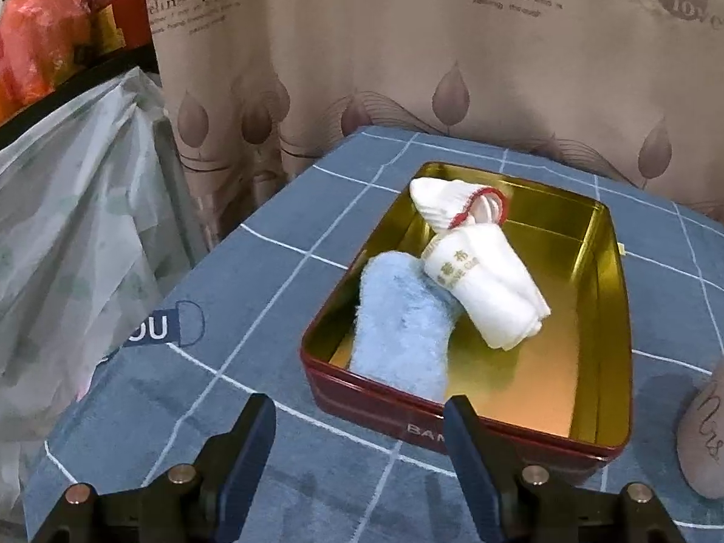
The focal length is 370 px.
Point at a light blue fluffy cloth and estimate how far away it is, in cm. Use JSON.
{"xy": [406, 316], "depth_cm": 21.6}
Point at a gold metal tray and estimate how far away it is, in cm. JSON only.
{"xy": [565, 381], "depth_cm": 20.9}
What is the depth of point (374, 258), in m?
0.24
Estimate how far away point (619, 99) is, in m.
0.32
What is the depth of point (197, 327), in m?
0.25
